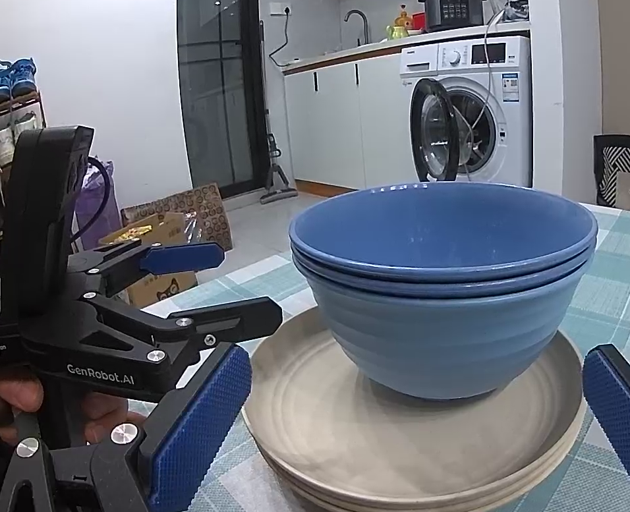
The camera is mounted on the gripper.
How far is the nested blue bowls at (441, 287) from me, looking through this camera? Answer: 0.142 metres
What's the as-the-crow-flies distance from the surface at (264, 122) to the nested blue bowls at (441, 287)? Answer: 2.680 metres
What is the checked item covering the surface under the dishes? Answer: A tablecloth
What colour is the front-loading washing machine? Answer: The washing machine is white.
Roughly how far is the surface at (199, 6) from the surface at (438, 443) in the actual scene? Answer: 2.754 metres
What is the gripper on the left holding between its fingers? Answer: Nothing
